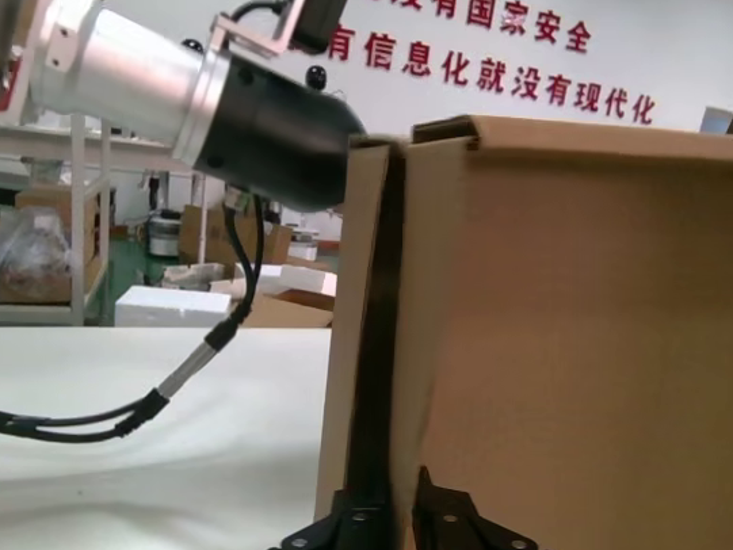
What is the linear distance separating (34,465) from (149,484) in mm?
87

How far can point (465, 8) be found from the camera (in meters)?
4.844

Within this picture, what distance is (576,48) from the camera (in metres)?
5.202

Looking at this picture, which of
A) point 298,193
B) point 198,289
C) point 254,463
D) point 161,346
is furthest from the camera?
point 198,289

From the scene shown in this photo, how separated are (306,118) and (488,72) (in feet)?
17.054

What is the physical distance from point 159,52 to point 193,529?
290mm

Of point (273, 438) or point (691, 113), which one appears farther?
point (691, 113)

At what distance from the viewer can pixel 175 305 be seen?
1.502 m

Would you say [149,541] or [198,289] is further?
[198,289]

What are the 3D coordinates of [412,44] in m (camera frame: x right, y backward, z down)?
(0.409, -4.798, -2.064)

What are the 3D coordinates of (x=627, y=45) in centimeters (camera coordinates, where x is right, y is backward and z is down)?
(260.2, -533.3, -228.7)

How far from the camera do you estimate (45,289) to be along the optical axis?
1.506 m

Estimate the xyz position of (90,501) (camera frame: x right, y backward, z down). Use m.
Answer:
(-0.187, -0.348, 0.153)

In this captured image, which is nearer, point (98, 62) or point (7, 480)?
point (98, 62)

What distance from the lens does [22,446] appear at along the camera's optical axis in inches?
15.58

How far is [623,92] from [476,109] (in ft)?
5.415

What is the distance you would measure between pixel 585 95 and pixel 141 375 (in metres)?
5.730

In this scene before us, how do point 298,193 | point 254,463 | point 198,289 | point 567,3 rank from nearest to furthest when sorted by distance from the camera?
point 298,193 → point 254,463 → point 198,289 → point 567,3

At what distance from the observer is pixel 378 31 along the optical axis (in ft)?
15.423

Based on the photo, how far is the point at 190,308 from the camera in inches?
58.65

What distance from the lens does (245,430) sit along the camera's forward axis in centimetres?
46.0

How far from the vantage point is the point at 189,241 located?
3.762 meters

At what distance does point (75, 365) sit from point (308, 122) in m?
0.377
